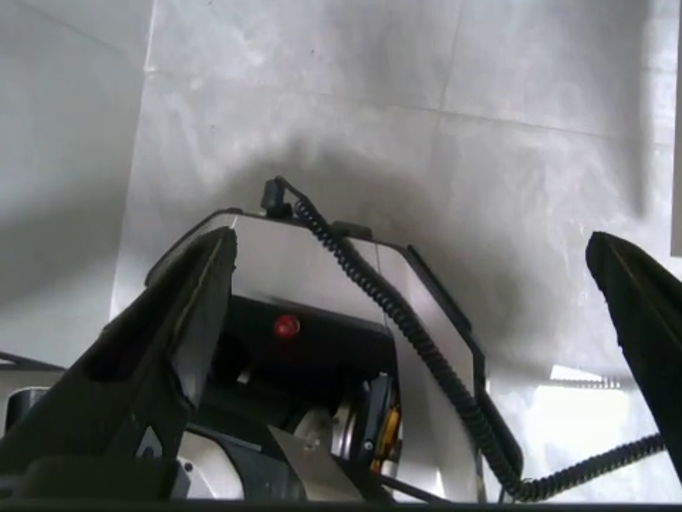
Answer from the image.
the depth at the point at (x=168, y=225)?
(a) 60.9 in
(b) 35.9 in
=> b
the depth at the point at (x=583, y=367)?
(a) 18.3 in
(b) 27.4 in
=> b
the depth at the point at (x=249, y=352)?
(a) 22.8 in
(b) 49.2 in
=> a
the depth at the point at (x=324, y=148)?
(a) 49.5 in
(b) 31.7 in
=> b
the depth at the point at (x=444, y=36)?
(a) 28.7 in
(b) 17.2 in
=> a
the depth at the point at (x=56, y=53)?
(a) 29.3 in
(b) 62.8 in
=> a
